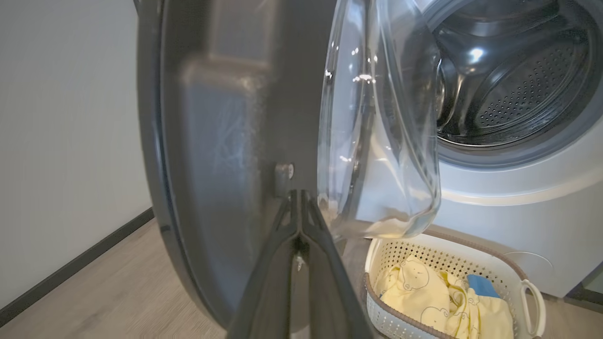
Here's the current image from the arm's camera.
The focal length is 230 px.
Range to the spot at pixel (49,131)?
The range from the camera to the spot at pixel (49,131) is 57.0 centimeters.
Report the depth value at the spot at pixel (175,286).
In camera coordinates, the spot at pixel (175,286) has a depth of 65.6 centimeters.
How far away from the viewer does the spot at pixel (141,251) sit?
The z-distance from the camera to the spot at pixel (141,251) is 77.3 centimeters.
Estimate depth: the spot at pixel (191,325).
The camera is separated from the spot at pixel (191,325) by 56.2 centimeters.
